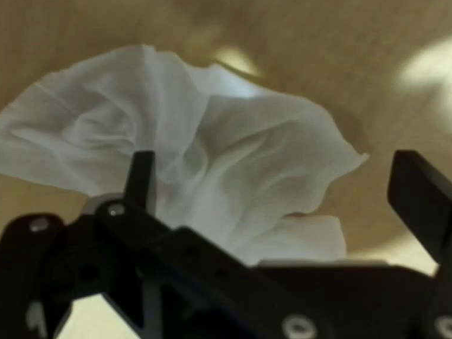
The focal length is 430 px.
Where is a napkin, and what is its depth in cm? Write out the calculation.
Pixel: (252, 150)
Edges: (24, 90), (323, 198)
Size in the image = √((323 - 24)² + (198 - 90)²) = 318 px
Actual size ≈ 12.9 cm
Distance = focal length × actual size / size in the image = 430 × 12.9 / 318 = 17.4 cm
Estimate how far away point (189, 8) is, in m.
0.141
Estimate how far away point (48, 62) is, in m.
0.155
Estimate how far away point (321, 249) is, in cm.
20.1
